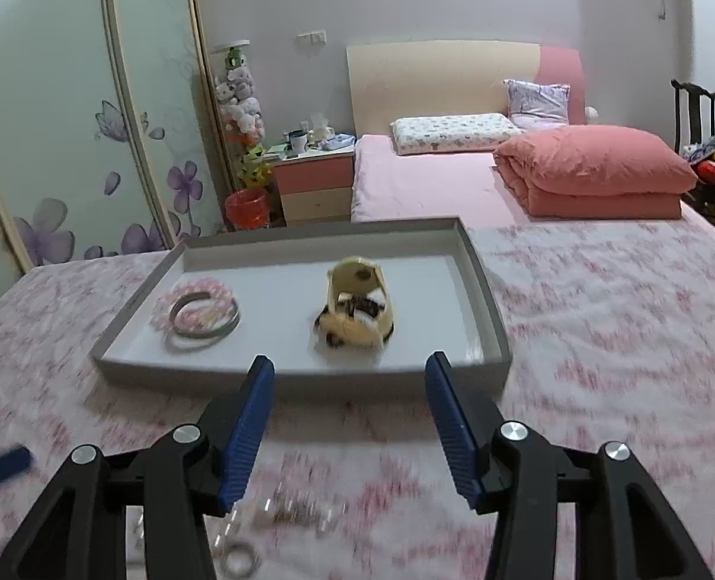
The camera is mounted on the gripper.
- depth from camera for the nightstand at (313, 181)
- Roughly 6.3 feet.
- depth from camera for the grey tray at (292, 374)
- Roughly 0.7 feet.
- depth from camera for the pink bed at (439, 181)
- Roughly 4.5 feet.
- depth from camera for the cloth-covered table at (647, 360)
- Roughly 0.7 feet.
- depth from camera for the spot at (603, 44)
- Roughly 5.2 feet.
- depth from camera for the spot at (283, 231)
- Roughly 1.3 feet.
